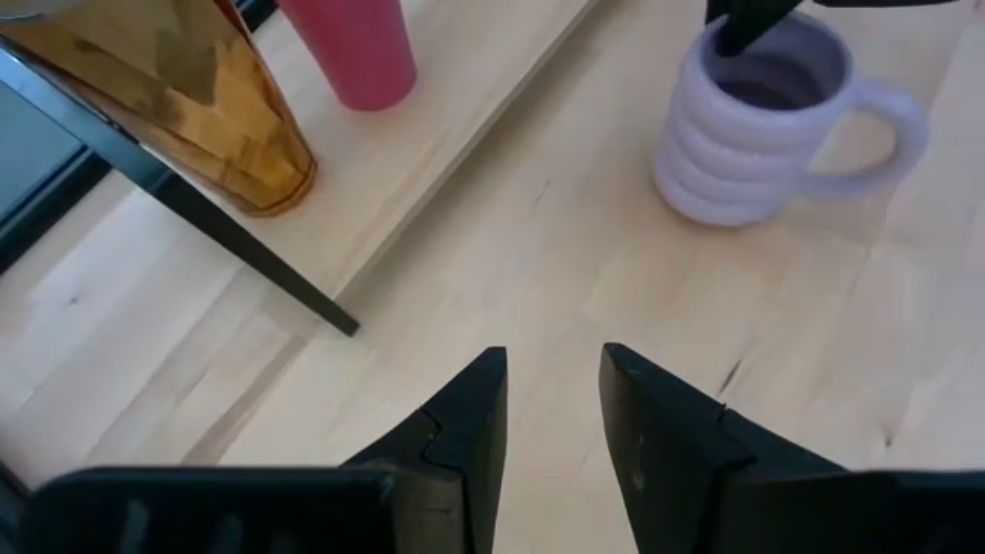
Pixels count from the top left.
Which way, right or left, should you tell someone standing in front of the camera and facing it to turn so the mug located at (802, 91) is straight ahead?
left

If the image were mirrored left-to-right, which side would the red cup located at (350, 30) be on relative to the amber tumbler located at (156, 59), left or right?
left

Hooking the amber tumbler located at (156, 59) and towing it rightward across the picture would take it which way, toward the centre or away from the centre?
toward the centre

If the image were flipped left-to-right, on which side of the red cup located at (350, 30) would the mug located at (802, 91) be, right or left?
left

